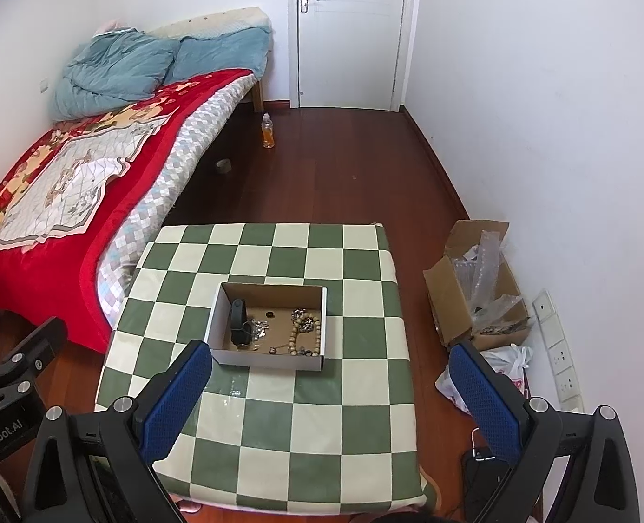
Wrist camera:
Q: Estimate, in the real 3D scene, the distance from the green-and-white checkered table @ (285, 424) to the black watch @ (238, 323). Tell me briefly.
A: It comes to 17.6 centimetres.
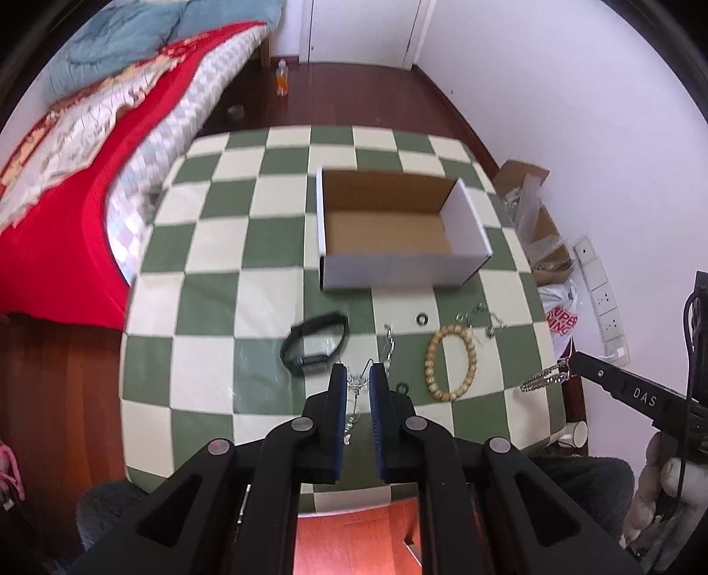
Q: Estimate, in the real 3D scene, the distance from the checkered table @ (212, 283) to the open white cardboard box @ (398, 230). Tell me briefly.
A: It comes to 23.9 centimetres.
